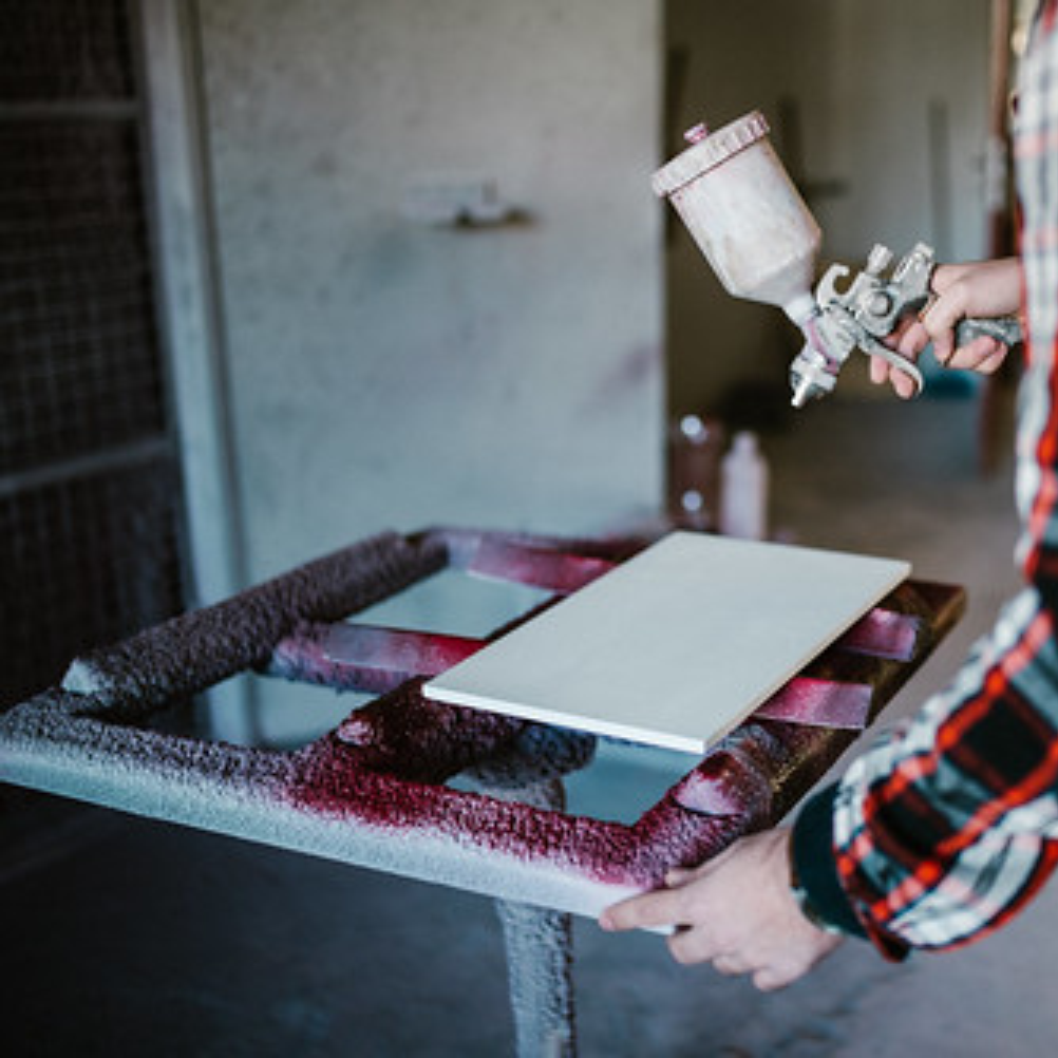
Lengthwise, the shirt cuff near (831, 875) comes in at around 0.11m.
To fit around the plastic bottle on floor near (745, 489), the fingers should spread 0.08m.
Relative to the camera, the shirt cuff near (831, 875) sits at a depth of 1.38m.
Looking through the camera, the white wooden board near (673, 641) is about 1.74m away.
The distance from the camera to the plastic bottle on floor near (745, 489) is 3.90m.
